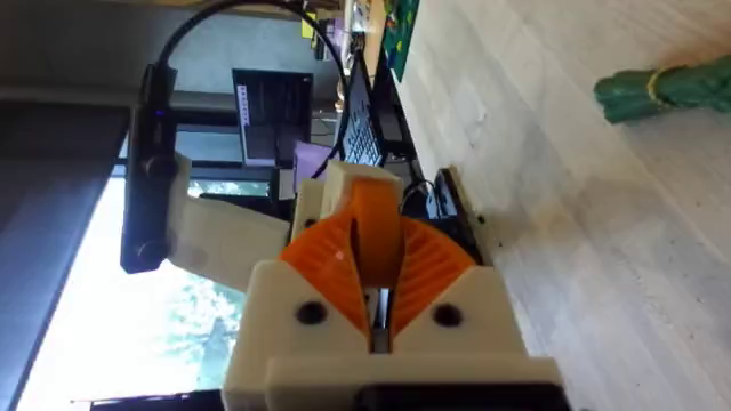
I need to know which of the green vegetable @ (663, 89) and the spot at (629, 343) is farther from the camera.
Farther: the spot at (629, 343)
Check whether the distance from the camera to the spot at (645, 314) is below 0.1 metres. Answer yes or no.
No
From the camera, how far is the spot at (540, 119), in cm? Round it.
Roughly 33 centimetres.
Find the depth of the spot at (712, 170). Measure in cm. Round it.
That's 20 centimetres.
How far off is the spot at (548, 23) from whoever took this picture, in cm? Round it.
That's 32 centimetres.
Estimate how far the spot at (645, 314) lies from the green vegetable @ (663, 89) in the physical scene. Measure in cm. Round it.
roughly 12 centimetres
